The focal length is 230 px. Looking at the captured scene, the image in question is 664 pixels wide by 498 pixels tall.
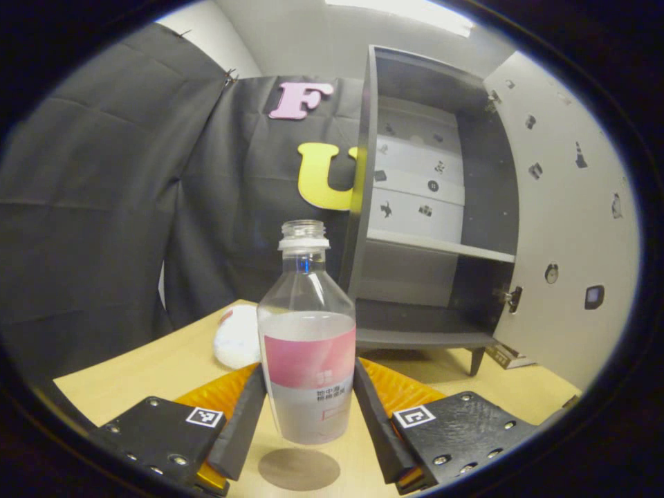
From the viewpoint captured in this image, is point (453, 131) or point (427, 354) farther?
point (453, 131)

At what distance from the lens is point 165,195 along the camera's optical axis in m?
0.718

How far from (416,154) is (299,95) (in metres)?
0.716

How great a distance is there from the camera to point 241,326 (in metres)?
0.398

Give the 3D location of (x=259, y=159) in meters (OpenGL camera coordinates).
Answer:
(-0.300, 0.435, -0.830)

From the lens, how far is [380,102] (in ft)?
2.161

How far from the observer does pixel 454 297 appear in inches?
23.71

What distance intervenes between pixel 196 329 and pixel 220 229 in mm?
484

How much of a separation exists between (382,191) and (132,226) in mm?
901

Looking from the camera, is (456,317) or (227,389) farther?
(456,317)

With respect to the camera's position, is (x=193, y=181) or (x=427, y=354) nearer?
(x=427, y=354)

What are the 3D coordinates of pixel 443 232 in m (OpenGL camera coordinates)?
(0.356, 0.061, -0.642)

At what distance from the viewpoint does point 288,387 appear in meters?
0.098

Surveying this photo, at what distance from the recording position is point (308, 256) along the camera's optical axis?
0.119 metres

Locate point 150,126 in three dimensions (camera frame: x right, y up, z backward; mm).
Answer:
(-713, 578, -526)

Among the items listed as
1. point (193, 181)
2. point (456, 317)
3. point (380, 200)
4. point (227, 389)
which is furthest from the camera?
point (193, 181)

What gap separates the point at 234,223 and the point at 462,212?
2.786 ft

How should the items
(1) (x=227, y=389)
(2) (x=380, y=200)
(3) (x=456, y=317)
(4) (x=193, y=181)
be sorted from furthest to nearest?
(4) (x=193, y=181) > (2) (x=380, y=200) > (3) (x=456, y=317) > (1) (x=227, y=389)

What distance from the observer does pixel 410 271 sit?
2.042 feet

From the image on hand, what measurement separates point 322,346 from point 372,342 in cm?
29.2

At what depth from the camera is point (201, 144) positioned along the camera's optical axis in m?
0.803

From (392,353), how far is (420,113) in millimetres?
947

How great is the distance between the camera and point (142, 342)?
58.5 cm
